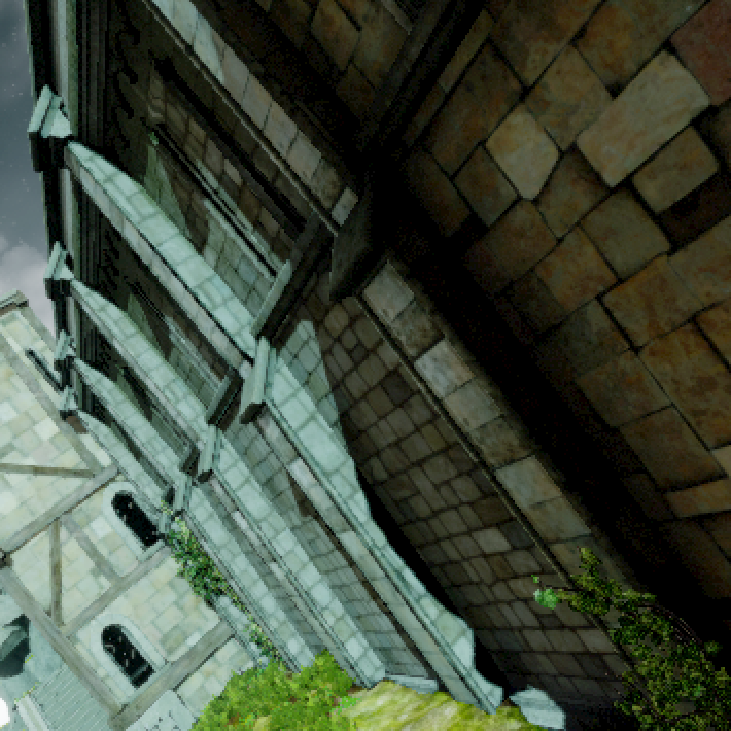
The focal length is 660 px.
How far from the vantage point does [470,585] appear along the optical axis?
7777 mm

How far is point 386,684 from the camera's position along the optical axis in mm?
10918

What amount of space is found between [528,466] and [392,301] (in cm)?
171

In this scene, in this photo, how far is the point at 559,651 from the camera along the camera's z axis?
23.1 ft

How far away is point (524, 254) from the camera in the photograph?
5.13m

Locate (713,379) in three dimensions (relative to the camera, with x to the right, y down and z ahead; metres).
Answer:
(2.16, 0.13, 4.48)

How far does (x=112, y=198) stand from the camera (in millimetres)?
8684

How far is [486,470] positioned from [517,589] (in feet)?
7.11

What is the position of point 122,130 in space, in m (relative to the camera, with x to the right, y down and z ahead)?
(-3.09, -2.90, 8.41)

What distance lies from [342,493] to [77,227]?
20.3ft

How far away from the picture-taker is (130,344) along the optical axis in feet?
38.6

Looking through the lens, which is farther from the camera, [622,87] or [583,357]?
[583,357]

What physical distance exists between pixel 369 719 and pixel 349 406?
5.18 metres

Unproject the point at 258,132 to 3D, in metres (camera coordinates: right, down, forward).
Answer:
(-0.97, -1.98, 5.97)

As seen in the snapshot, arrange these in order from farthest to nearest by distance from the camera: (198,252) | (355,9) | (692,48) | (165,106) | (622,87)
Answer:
1. (198,252)
2. (165,106)
3. (355,9)
4. (622,87)
5. (692,48)

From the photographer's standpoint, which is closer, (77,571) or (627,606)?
(627,606)

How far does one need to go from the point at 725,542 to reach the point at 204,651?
1576 cm

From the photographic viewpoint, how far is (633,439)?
5.14 metres

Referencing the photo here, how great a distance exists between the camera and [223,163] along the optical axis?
732 centimetres

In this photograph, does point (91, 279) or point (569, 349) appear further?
point (91, 279)

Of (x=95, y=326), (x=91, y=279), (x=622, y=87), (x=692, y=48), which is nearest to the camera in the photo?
(x=692, y=48)

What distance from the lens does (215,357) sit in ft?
33.7

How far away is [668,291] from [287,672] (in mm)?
14622
